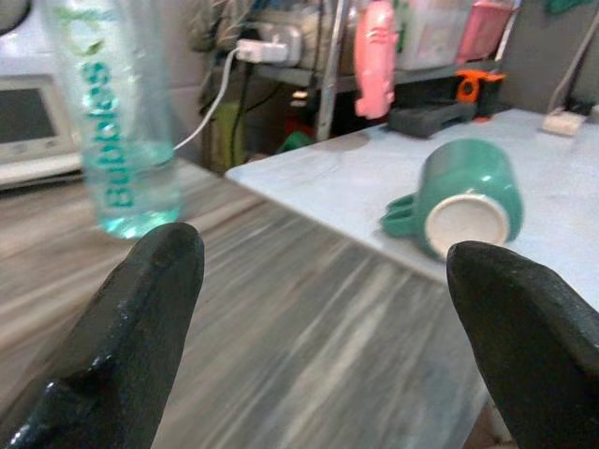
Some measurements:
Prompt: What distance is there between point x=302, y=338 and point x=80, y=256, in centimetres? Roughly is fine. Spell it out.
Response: Seventeen centimetres

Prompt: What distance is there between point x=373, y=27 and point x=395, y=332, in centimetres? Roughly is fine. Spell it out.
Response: Forty centimetres

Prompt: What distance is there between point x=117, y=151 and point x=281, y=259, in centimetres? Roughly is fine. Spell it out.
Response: Fourteen centimetres

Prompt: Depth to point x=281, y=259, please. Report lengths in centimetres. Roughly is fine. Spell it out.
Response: Twenty-nine centimetres

